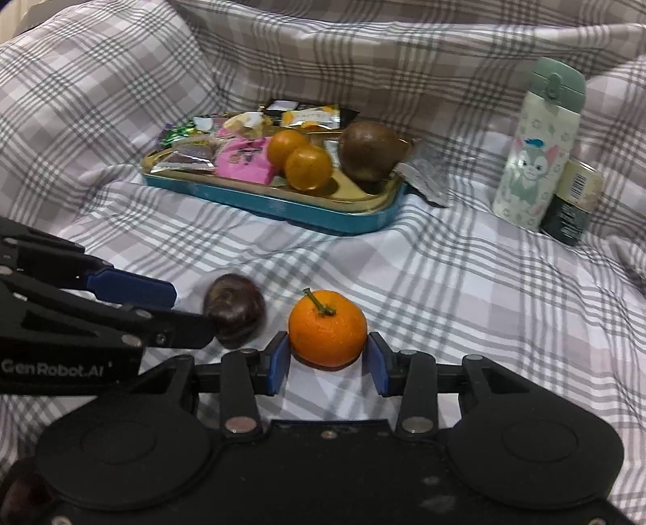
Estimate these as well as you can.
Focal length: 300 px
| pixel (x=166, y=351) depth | 158 mm |
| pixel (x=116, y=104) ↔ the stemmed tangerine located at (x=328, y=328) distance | 406 mm |
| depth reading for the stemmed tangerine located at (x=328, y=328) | 127 mm |
